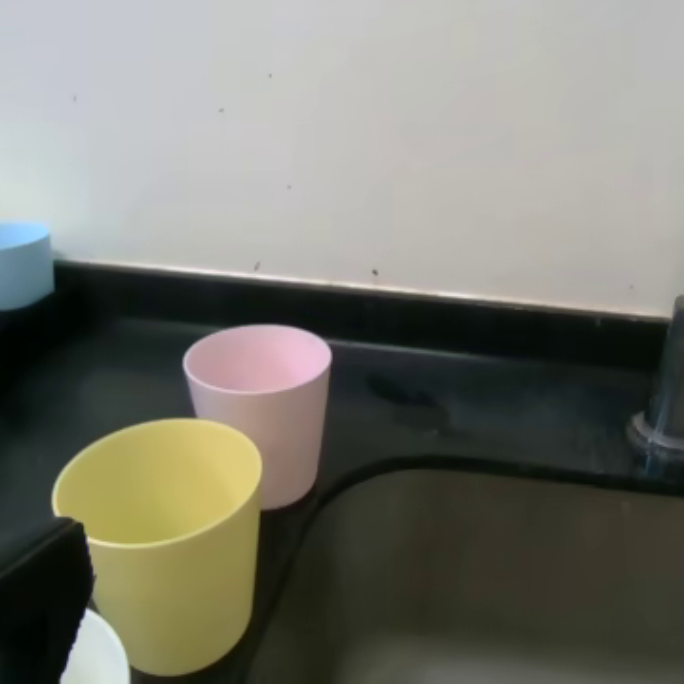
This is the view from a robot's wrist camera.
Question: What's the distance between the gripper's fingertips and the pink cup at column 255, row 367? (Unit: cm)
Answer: roughly 27.4 cm

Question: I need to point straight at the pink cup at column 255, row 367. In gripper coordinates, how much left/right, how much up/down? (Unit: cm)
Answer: The alignment correction needed for the pink cup at column 255, row 367 in the gripper's own frame is 8.2 cm to the left and 10.4 cm down.

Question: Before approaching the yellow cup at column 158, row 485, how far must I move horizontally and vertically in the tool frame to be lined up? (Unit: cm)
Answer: Go 10.5 cm to the left and 10.6 cm down.

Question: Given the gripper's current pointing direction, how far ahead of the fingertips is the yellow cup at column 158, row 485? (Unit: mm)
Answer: 140 mm along the approach axis.

